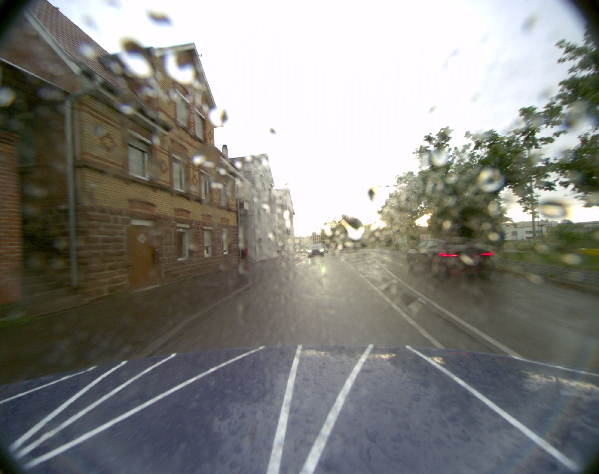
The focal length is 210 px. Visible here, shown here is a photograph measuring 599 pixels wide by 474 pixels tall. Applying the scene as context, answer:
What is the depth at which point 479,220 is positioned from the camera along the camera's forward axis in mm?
11707

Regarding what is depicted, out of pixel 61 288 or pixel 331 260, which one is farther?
pixel 331 260

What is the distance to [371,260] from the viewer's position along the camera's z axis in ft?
51.1

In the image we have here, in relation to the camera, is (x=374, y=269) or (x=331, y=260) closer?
(x=374, y=269)

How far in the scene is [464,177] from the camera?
492 inches

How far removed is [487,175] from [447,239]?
558cm

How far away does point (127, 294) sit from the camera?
20.8 feet

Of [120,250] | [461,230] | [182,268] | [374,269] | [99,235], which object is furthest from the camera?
[461,230]

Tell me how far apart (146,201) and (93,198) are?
1652mm

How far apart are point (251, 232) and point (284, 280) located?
9103 millimetres

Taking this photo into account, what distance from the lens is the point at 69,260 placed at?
5.17 meters

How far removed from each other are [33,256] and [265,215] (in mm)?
15641

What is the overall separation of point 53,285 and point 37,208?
2047mm

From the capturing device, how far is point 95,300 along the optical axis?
17.9 feet

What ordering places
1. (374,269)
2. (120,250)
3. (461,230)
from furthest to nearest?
(461,230)
(374,269)
(120,250)

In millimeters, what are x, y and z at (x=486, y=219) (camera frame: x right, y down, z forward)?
(10242, -1115, 11601)

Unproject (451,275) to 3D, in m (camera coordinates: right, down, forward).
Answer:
(4.71, 1.12, 6.56)

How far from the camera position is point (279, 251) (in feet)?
82.2

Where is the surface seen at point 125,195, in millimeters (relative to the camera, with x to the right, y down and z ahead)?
(-5376, -1329, 6441)

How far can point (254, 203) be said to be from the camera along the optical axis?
17.3m

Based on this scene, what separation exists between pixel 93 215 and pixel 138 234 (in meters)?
1.53

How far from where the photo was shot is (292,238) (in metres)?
36.7
